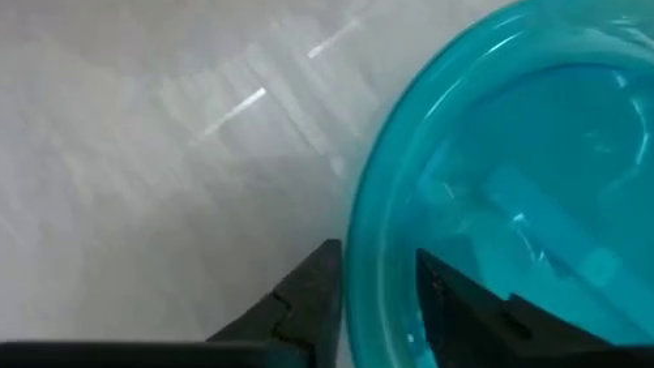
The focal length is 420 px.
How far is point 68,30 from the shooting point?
0.10 m

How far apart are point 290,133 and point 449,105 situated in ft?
0.14

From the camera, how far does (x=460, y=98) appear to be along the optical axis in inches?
4.44

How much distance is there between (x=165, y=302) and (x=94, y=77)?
58mm

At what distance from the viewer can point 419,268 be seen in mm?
98

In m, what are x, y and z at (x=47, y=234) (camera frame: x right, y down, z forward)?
(-0.067, 0.012, 0.102)

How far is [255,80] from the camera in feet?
0.36

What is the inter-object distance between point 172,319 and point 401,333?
5.8 centimetres

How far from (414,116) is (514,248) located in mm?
46

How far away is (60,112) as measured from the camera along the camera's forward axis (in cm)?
10.3

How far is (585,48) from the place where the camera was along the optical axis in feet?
0.38

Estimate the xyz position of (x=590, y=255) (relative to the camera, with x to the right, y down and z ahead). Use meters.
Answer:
(0.075, 0.020, 0.119)

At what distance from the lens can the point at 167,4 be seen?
10.7cm

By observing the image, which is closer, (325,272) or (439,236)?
(325,272)

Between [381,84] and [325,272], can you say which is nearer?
[325,272]

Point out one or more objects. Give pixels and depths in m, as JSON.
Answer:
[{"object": "cyan plate", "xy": [565, 180], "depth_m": 0.118}]

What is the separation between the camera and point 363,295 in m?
0.11
